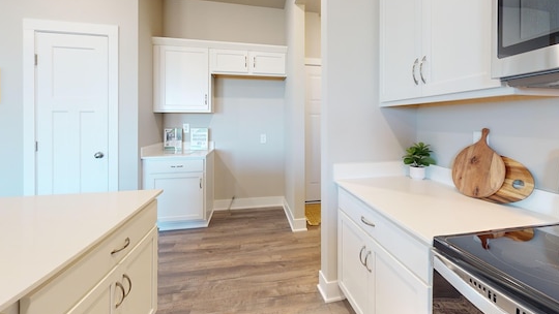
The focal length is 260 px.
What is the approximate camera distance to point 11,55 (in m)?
2.75

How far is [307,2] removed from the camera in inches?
142

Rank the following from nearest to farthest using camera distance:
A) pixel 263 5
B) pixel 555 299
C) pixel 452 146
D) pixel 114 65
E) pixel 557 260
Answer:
pixel 555 299
pixel 557 260
pixel 452 146
pixel 114 65
pixel 263 5

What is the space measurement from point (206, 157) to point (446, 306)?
2.81m

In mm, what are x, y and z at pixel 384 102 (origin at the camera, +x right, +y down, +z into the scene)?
(702, -360, 1709)

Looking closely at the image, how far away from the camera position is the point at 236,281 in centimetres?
209

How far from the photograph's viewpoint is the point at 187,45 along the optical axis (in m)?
3.39

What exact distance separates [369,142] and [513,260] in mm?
1179

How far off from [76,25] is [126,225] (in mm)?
2611

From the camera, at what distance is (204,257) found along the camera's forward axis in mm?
2505

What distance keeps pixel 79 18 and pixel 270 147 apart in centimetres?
253

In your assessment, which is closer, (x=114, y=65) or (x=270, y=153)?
(x=114, y=65)

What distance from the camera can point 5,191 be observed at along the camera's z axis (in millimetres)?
2827

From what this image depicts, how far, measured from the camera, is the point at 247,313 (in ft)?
5.64

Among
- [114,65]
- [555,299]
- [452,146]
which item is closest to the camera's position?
[555,299]

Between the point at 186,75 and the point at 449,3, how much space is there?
9.78ft

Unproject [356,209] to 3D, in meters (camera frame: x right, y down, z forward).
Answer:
(0.43, 0.29, 1.44)

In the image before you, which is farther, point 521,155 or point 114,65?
point 114,65

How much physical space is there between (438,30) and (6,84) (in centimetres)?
371

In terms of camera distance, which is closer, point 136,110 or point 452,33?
point 452,33

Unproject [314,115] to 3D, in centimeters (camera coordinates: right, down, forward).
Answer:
(56, -65, 408)

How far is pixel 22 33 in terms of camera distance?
2751 millimetres

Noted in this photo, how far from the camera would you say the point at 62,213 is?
119 cm
